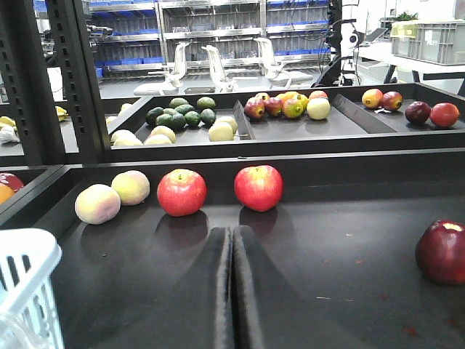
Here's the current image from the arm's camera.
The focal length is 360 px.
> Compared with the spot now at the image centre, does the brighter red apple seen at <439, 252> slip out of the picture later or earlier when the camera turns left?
Earlier
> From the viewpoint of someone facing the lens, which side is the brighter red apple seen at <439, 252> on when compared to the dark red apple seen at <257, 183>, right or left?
Left
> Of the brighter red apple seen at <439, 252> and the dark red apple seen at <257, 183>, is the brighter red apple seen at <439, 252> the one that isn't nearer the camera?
No
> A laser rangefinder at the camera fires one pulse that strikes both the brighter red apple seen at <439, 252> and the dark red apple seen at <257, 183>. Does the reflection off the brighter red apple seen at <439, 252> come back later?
No
